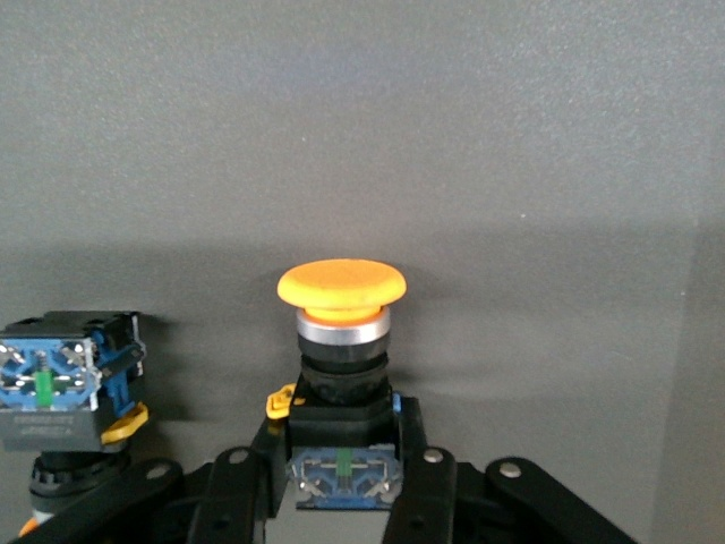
How far does the black-bodied yellow-capped button seen at (341, 340) sit from point (406, 167)? -> 6.1 cm.
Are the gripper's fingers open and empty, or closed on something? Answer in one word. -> Closed
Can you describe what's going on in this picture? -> A black gripper at the bottom of the view holds a push-button switch with a yellow mushroom-shaped cap pointing up. To the left is another switch, turned the other way up, with a blue and black contact block and a yellow tab. Behind them is a plain grey surface with soft shadows.
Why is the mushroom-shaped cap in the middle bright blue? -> It isn't blue; it's yellow.
How far back from the lens is point (535, 399)? -> 16.4 cm.
Which lies at the greater depth: the black-bodied yellow-capped button seen at (341, 340) or point (407, 483)? -> The black-bodied yellow-capped button seen at (341, 340).
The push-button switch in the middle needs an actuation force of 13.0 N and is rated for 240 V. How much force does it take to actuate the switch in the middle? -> It takes 13.0 N to actuate the switch in the middle.
